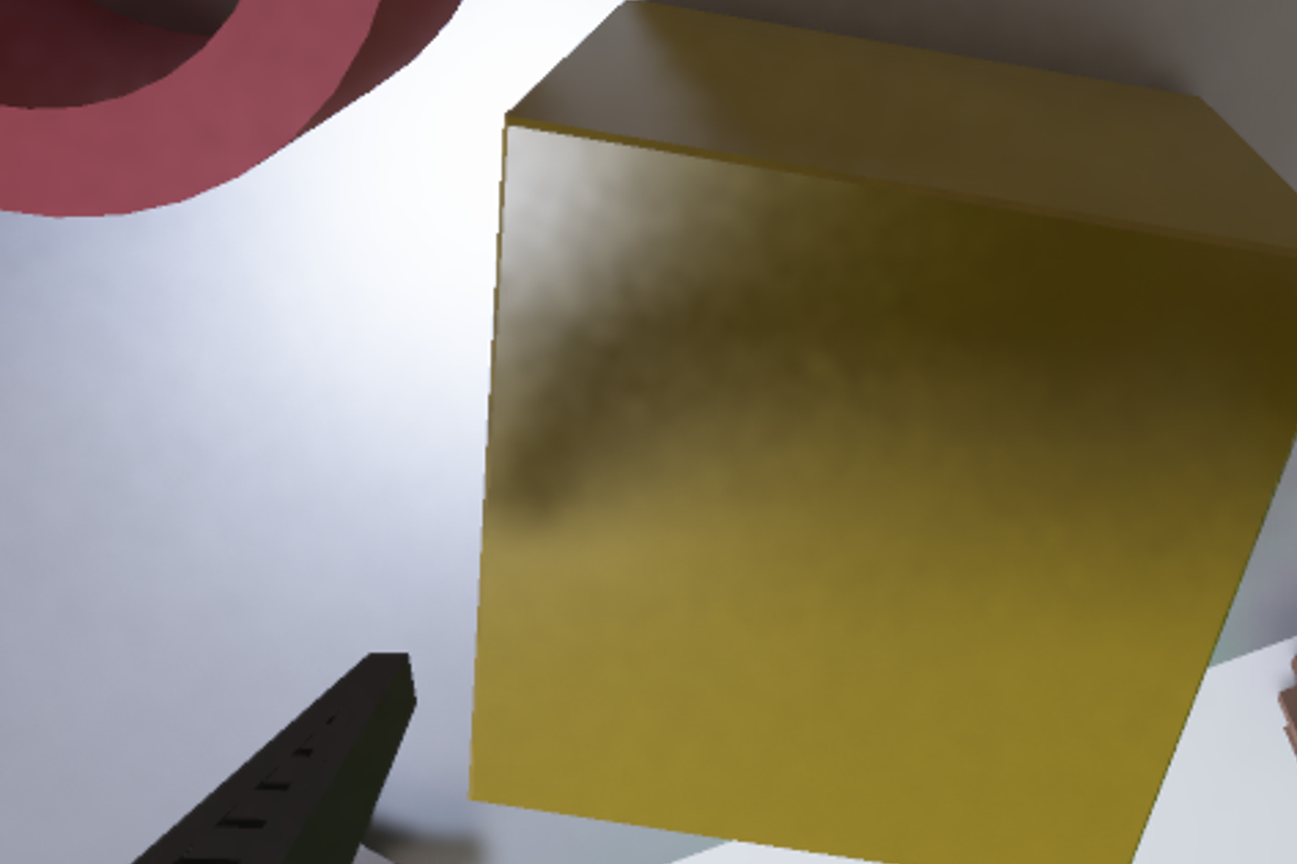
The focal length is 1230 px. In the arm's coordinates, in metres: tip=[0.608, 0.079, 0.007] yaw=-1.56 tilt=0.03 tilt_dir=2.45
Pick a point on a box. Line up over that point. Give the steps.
Box: pixel (876, 442)
Where the gripper would land: (916, 565)
Error right in the image ~ -0.005 m
Error up in the image ~ 0.017 m
Image right, in the arm's axes = (cos(yaw), sin(yaw)) = (cos(-1.56), sin(-1.56)) = (0.011, -1.000)
Image up, in the arm's axes = (-sin(yaw), cos(yaw)) = (1.000, 0.011)
Move = error right * image right + error up * image up = -0.005 * (0.011, -1.000) + 0.017 * (1.000, 0.011) = (0.017, 0.005) m
Target = tip + move = (0.608, 0.079) + (0.017, 0.005) = (0.625, 0.084) m
Length of the move = sqrt(0.017**2 + 0.005**2) = 0.018 m
Lined up already (within 0.02 m)? 0.018 < 0.02, so yes
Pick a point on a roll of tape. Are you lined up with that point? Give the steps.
Roll of tape: pixel (300, 31)
Where the gripper would land: (916, 565)
Error right in the image ~ -0.077 m
Error up in the image ~ 0.060 m
Image right, in the arm's axes = (cos(yaw), sin(yaw)) = (cos(-1.56), sin(-1.56)) = (0.011, -1.000)
Image up, in the arm's axes = (-sin(yaw), cos(yaw)) = (1.000, 0.011)
Move = error right * image right + error up * image up = -0.077 * (0.011, -1.000) + 0.060 * (1.000, 0.011) = (0.059, 0.078) m
Target = tip + move = (0.608, 0.079) + (0.059, 0.078) = (0.667, 0.157) m
Length of the move = sqrt(0.059**2 + 0.078**2) = 0.098 m
Lined up (within 0.02 m)? 0.098 >= 0.02, so no
